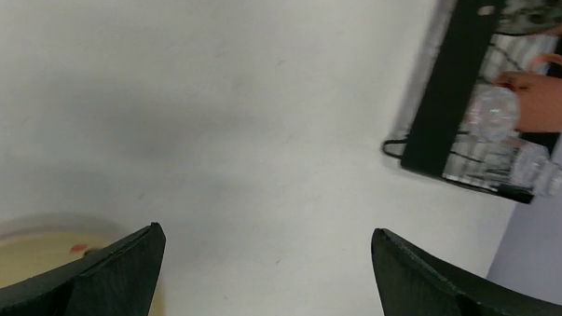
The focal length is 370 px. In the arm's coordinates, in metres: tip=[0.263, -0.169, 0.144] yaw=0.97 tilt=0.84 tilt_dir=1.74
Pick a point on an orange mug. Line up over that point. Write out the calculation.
Orange mug: pixel (548, 99)
Where the gripper would land: (153, 165)
Error right in the picture ≈ 0.385 m
Error up in the picture ≈ 0.033 m
Picture right, in the arm's axes = (cos(yaw), sin(yaw)) = (cos(0.97), sin(0.97)) = (0.565, 0.825)
Picture up, in the arm's axes = (-sin(yaw), cos(yaw)) = (-0.825, 0.565)
Move = error right × picture right + error up × picture up = 0.385 × (0.565, 0.825) + 0.033 × (-0.825, 0.565) = (0.190, 0.336) m
Goal = tip + move = (0.263, -0.169) + (0.190, 0.336) = (0.453, 0.167) m
Length of the move = √(0.190² + 0.336²) = 0.386 m
Lined up before moving (within 0.02 m)? 0.386 ≥ 0.02, so no
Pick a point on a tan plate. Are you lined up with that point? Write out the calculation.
Tan plate: pixel (18, 257)
Where the gripper would land: (153, 165)
Error right in the picture ≈ -0.085 m
Error up in the picture ≈ -0.041 m
Picture right, in the arm's axes = (cos(yaw), sin(yaw)) = (cos(0.97), sin(0.97)) = (0.565, 0.825)
Picture up, in the arm's axes = (-sin(yaw), cos(yaw)) = (-0.825, 0.565)
Move = error right × picture right + error up × picture up = -0.085 × (0.565, 0.825) + (-0.041) × (-0.825, 0.565) = (-0.014, -0.093) m
Goal = tip + move = (0.263, -0.169) + (-0.014, -0.093) = (0.249, -0.262) m
Length of the move = √((-0.014)² + (-0.093)²) = 0.094 m
Lined up (within 0.02 m)? 0.094 ≥ 0.02, so no
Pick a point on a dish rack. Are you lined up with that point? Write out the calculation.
Dish rack: pixel (472, 55)
Where the gripper would land: (153, 165)
Error right in the picture ≈ 0.264 m
Error up in the picture ≈ 0.074 m
Picture right, in the arm's axes = (cos(yaw), sin(yaw)) = (cos(0.97), sin(0.97)) = (0.565, 0.825)
Picture up, in the arm's axes = (-sin(yaw), cos(yaw)) = (-0.825, 0.565)
Move = error right × picture right + error up × picture up = 0.264 × (0.565, 0.825) + 0.074 × (-0.825, 0.565) = (0.088, 0.260) m
Goal = tip + move = (0.263, -0.169) + (0.088, 0.260) = (0.351, 0.091) m
Length of the move = √(0.088² + 0.260²) = 0.274 m
Lined up (within 0.02 m)? 0.274 ≥ 0.02, so no
